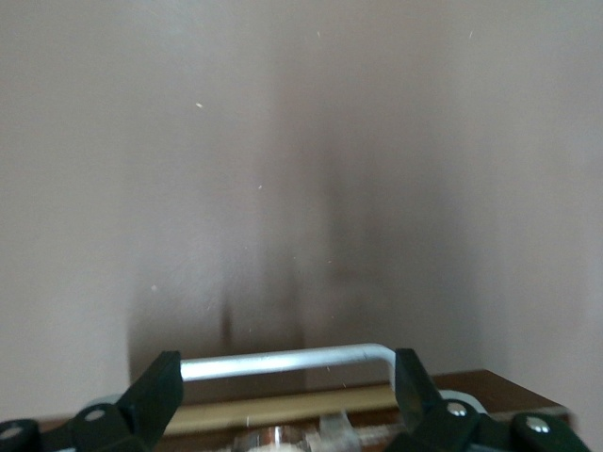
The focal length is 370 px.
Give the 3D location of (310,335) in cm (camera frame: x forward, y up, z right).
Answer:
(37.0, -10.7, 0.6)

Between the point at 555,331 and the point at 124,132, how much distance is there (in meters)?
0.500

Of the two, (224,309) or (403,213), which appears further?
(403,213)

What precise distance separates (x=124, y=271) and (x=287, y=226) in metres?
0.166

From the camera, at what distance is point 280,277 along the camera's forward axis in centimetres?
37.1

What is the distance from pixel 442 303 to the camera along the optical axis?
38.5 centimetres

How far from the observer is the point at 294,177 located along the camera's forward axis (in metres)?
0.378

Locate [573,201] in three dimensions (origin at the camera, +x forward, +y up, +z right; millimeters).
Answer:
(404, 31, 301)

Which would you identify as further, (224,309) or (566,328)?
(566,328)

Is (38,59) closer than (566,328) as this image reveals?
Yes

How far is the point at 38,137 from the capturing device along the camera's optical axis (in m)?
0.356

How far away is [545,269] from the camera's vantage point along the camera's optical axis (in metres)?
0.396

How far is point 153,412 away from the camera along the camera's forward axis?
0.406 feet

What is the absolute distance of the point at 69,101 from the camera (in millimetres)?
361

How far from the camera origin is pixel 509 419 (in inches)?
9.39

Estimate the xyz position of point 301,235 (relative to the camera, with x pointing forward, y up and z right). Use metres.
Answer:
(0.375, -0.006, -0.003)

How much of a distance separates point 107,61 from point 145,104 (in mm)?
58

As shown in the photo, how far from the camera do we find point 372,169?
1.268 feet

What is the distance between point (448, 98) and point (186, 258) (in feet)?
1.077

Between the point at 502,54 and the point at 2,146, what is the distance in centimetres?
53.3

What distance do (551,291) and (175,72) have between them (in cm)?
46.4
